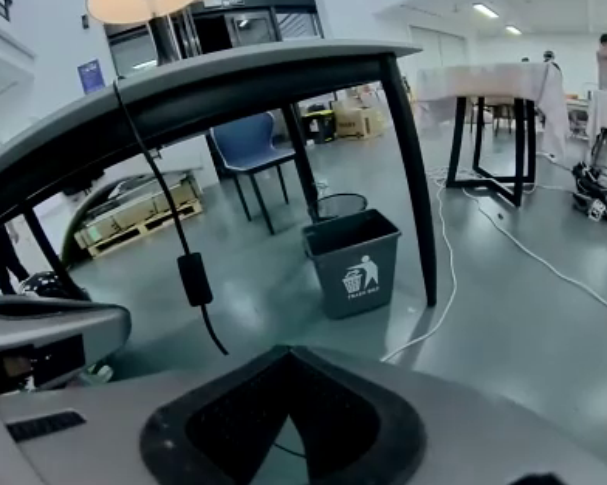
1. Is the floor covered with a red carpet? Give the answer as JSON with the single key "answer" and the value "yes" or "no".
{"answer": "no"}
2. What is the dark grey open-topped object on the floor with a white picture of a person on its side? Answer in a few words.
A trash bin
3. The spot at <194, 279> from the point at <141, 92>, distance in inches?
About 9.4 inches.
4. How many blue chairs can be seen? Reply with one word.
One
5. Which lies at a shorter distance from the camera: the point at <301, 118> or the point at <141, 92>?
The point at <141, 92>.
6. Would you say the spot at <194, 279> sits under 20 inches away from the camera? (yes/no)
Yes.
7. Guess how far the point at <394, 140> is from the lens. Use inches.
About 120.1 inches.
